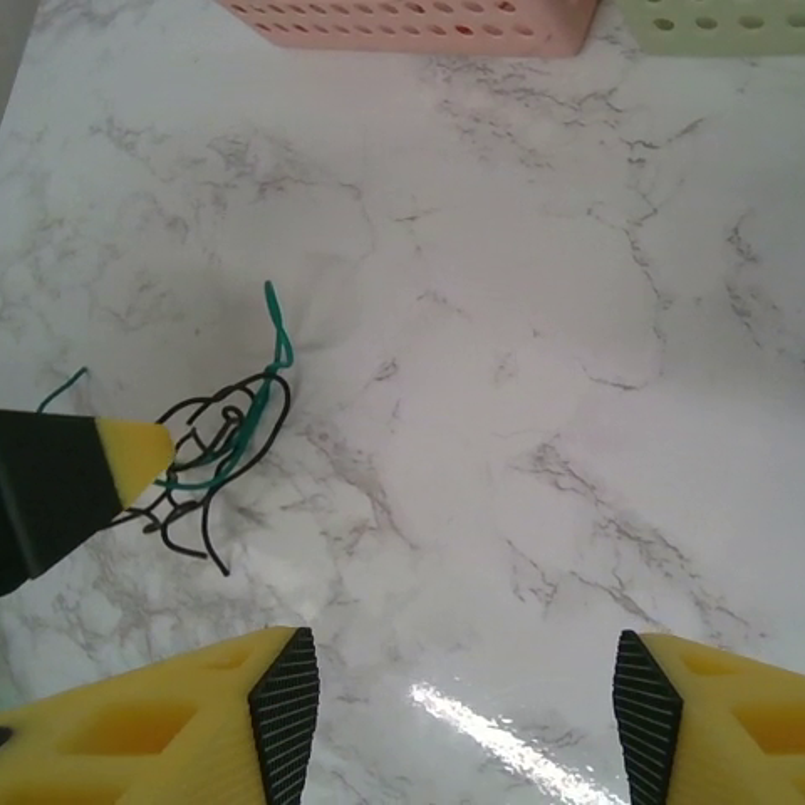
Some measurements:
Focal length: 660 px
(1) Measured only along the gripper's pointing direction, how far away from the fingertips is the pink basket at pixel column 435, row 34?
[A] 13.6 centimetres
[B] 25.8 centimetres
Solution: B
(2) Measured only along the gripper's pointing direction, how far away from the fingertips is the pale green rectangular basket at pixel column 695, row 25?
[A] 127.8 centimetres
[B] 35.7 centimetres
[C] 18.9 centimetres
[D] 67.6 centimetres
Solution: C
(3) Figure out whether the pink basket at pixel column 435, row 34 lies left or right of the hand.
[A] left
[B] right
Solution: A
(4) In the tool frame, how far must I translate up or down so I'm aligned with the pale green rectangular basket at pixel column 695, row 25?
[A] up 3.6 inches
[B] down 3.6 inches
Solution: A
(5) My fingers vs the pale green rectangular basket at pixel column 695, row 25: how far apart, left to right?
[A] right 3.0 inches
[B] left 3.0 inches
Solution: A
